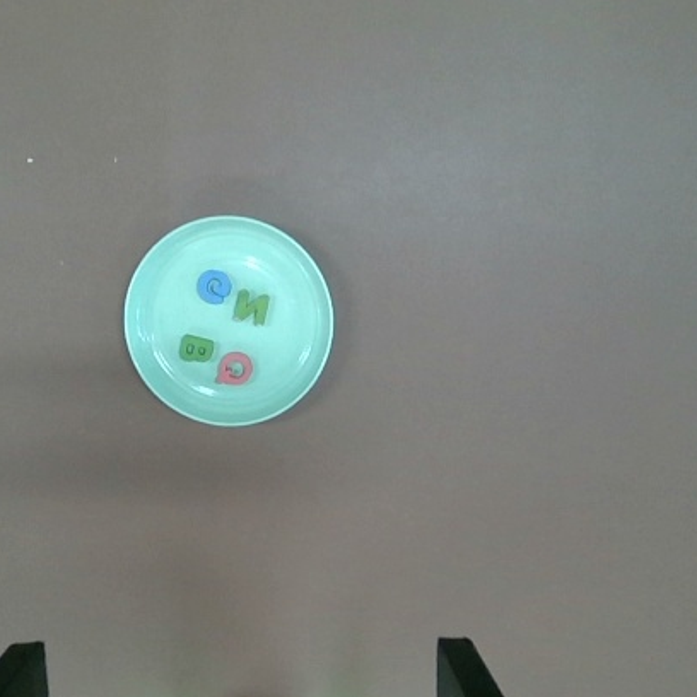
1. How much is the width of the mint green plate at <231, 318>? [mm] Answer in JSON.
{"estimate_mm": 196}
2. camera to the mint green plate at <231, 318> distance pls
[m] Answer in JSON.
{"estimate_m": 0.646}
